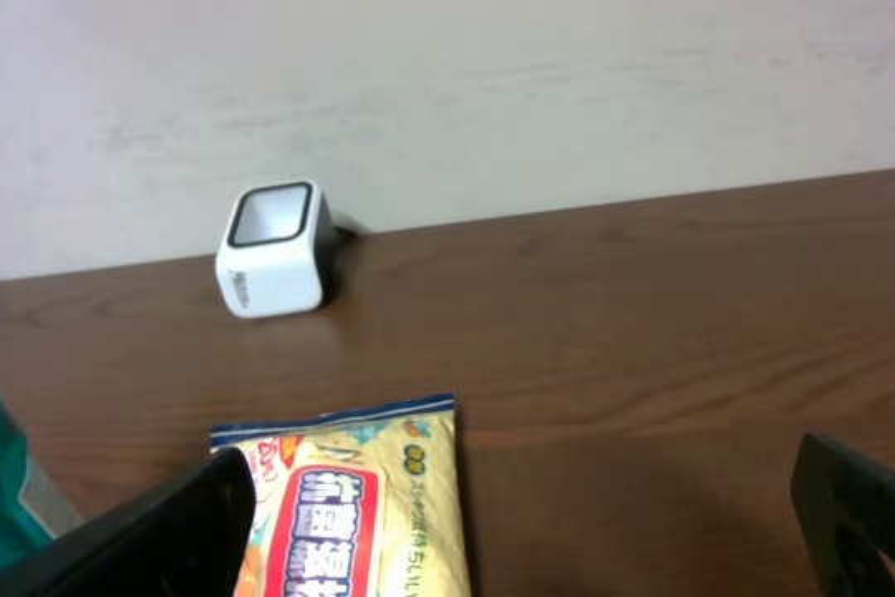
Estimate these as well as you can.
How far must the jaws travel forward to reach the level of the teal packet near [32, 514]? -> Around 8.4 centimeters forward.
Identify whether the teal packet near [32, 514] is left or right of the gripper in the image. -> Left, judging by the image.
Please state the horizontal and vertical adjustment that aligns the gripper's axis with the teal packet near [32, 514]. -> You'd move 19.1 centimeters left and 9.6 centimeters down.
